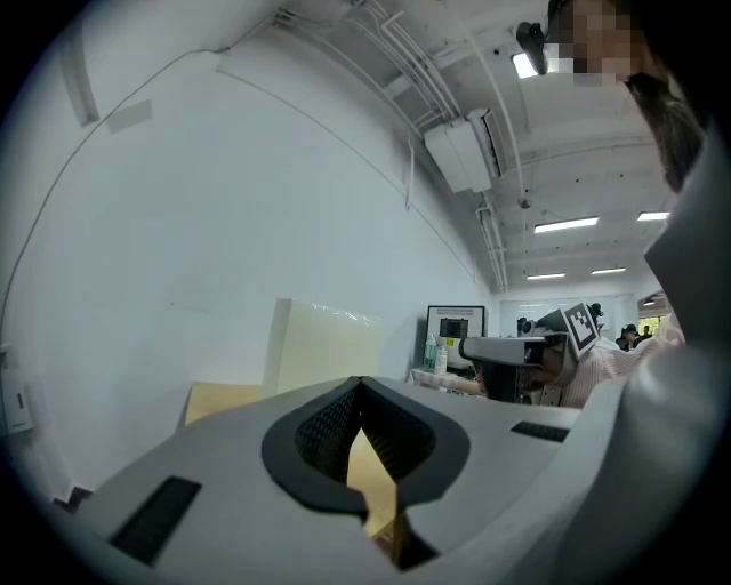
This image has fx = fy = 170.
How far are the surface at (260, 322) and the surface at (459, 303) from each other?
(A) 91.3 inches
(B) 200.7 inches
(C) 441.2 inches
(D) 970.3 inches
A
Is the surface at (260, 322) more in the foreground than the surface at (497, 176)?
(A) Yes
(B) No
A
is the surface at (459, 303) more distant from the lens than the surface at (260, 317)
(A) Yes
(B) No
A
